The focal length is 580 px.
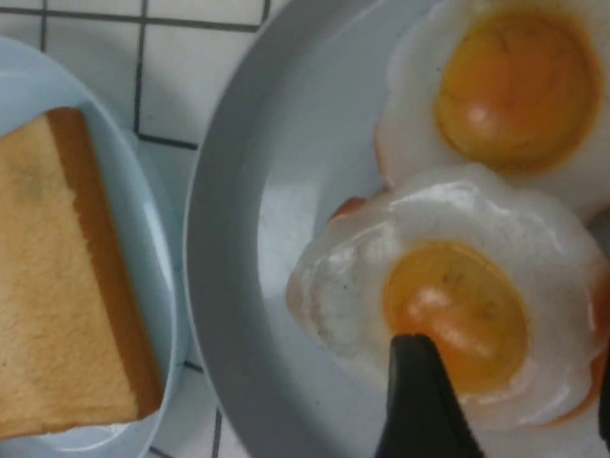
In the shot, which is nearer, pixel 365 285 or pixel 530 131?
pixel 530 131

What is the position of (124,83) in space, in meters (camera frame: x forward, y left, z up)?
(0.211, 0.066, 0.053)

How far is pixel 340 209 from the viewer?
0.17 m

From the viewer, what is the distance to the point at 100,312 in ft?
0.67

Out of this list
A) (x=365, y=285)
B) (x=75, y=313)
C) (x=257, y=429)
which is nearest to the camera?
(x=365, y=285)

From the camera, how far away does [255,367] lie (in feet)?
0.63

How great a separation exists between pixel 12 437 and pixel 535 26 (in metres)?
0.26

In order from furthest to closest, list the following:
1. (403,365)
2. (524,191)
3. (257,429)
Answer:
1. (257,429)
2. (524,191)
3. (403,365)

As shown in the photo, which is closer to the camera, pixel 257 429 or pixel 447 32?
pixel 447 32

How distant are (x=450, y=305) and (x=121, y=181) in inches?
5.00

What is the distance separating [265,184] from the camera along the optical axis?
0.19 meters

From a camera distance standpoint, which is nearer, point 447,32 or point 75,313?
point 447,32

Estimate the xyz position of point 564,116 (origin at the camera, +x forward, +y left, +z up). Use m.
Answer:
(0.141, -0.062, 0.027)

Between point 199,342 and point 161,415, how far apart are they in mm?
34

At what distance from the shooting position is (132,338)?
206 mm

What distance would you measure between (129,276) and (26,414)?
0.07 meters

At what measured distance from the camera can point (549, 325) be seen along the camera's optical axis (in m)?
0.14

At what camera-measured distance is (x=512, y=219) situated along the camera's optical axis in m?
0.14

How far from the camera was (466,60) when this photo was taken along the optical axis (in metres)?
0.15

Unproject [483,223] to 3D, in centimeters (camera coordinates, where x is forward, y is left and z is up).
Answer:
(14.1, -4.3, 0.1)

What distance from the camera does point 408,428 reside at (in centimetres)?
8.7
